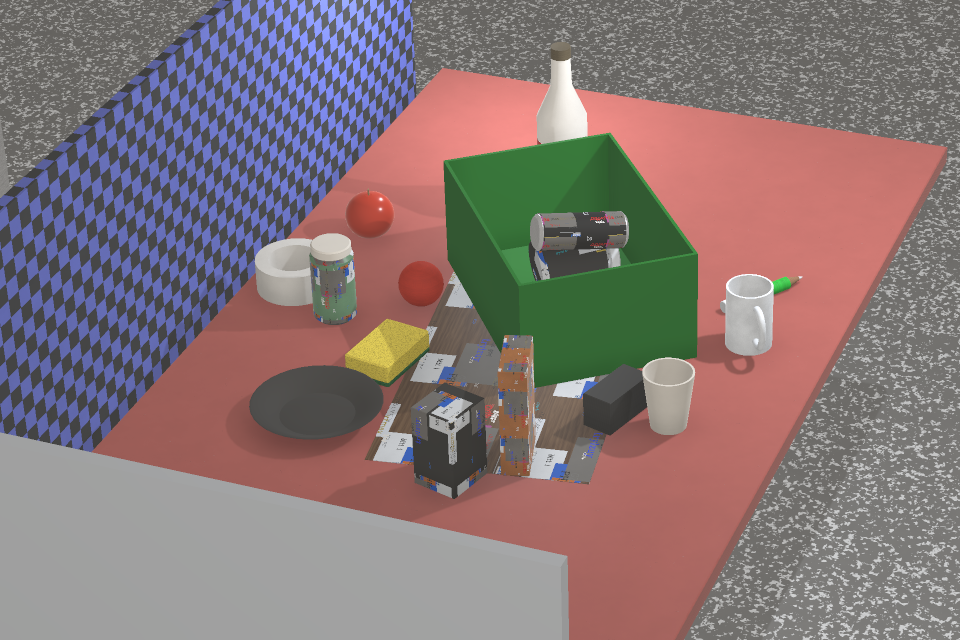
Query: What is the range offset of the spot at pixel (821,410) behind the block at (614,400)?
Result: The spot at pixel (821,410) is 139 centimetres farther back.
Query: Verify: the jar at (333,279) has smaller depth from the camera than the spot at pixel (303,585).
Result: no
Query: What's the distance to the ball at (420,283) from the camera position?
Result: The ball at (420,283) sits about 404 centimetres away.
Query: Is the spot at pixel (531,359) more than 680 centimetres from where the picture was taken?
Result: no
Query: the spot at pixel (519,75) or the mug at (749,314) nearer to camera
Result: Looks like the mug at (749,314).
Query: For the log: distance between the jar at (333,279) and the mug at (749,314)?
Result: Somewhere around 60 centimetres.
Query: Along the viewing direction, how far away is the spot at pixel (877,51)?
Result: 640 centimetres or so.
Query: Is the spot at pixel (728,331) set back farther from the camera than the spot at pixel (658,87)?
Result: no
